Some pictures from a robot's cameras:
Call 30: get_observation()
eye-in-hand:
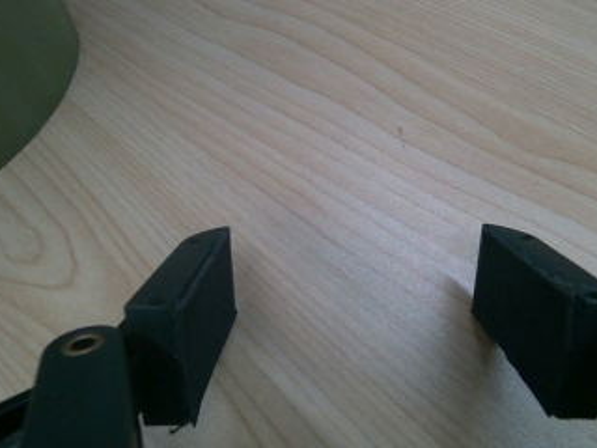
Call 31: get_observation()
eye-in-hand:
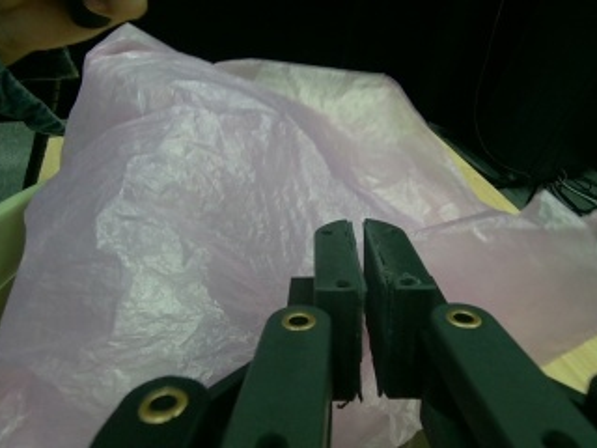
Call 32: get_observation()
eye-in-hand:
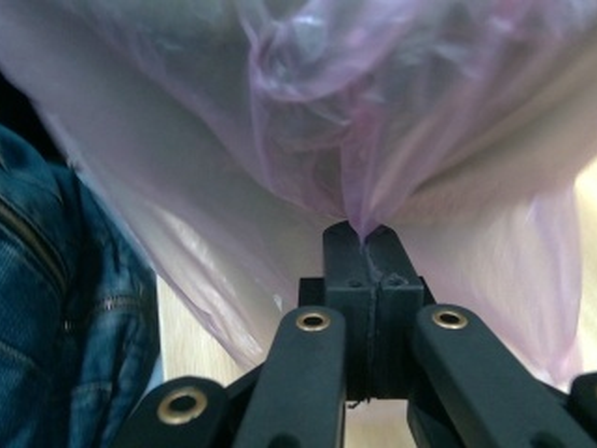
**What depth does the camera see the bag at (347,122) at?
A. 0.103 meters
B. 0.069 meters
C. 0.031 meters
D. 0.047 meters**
A.

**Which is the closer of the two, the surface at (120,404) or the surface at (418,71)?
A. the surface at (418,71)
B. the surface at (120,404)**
A.

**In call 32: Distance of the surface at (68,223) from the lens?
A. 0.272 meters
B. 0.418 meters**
A.

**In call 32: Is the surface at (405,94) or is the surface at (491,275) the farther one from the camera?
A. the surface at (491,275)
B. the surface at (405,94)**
A.

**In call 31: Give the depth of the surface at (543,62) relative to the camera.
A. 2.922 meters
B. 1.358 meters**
B.

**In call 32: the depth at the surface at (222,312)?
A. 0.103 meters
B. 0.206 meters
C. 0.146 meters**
B.

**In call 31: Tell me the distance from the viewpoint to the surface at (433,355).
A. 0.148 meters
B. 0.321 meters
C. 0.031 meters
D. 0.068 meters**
D.

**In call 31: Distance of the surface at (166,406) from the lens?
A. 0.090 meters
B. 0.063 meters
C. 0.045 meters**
B.

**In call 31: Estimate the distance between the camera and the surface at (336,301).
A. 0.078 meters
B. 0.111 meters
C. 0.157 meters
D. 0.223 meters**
A.

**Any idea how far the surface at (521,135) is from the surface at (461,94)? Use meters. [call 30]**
0.026 meters

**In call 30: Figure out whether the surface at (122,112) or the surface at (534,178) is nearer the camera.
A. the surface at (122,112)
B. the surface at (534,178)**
B.

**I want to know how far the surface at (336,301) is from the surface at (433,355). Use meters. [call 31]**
0.020 meters

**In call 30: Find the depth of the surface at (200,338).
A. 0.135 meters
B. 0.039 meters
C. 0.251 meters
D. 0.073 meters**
D.

